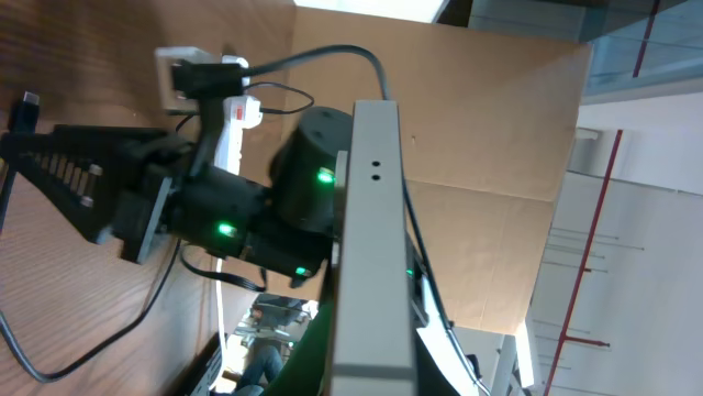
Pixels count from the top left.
> The surface at column 646, row 266 — depth?
Options: 116.1 inches | 54.3 inches
116.1 inches
> Give me the range from the camera to the surface at column 130, row 183.
Options: 3.7 inches | 8.0 inches
8.0 inches
> Hey, which is nearer the camera, the surface at column 560, row 235 or the surface at column 492, row 120?
Options: the surface at column 560, row 235 | the surface at column 492, row 120
the surface at column 492, row 120
> Which one is more distant from the lens: the surface at column 141, row 180 or the surface at column 253, row 197?
Options: the surface at column 253, row 197 | the surface at column 141, row 180
the surface at column 253, row 197
> depth of the surface at column 289, row 160
Options: 31.4 inches | 15.8 inches | 8.0 inches
8.0 inches
> what's the real distance the surface at column 289, row 160 to the surface at column 646, row 266
Options: 99.9 inches | 147.4 inches
147.4 inches
> Say how far the surface at column 141, row 180 is from the surface at column 130, row 183.
0.2 inches
> Calculate the distance from the surface at column 560, row 235 to the surface at column 253, row 197.
Options: 130.1 inches | 387.3 inches | 668.3 inches | 224.5 inches
130.1 inches
